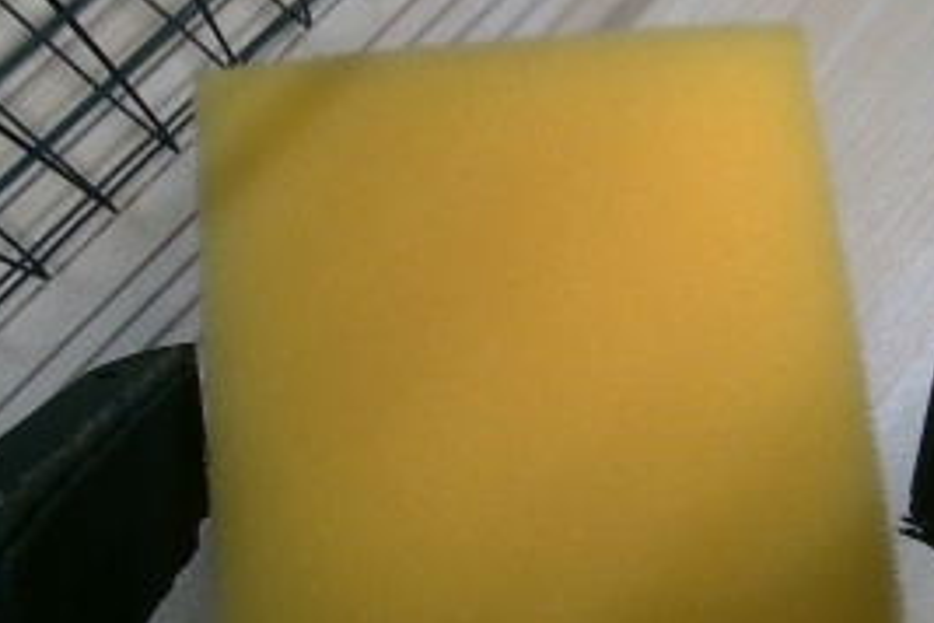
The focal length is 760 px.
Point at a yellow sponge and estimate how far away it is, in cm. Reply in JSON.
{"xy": [522, 393], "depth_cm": 7.8}
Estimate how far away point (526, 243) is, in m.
0.081
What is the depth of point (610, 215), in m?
0.082
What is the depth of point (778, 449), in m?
0.078
